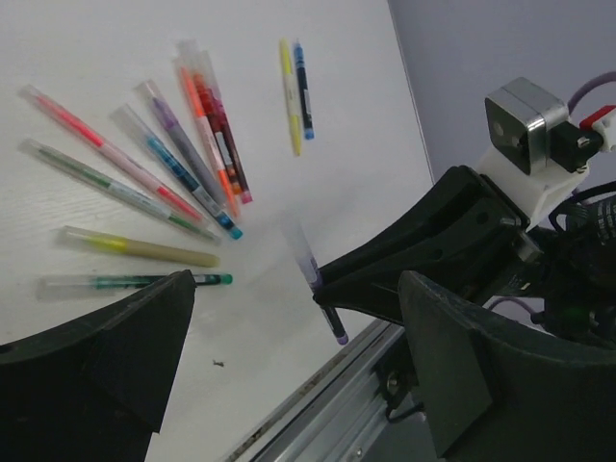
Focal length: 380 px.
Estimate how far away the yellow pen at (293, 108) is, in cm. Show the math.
Real size ≈ 13.6 cm
Edges: (284, 39), (299, 154)
Size in the image = √((299 - 284)² + (154 - 39)²) = 116 px
Depth = focal length × real size / size in the image = 380 × 13.6 / 116 = 44.6 cm
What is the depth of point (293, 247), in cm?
40.2
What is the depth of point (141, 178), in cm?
28.2
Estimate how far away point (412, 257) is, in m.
0.224
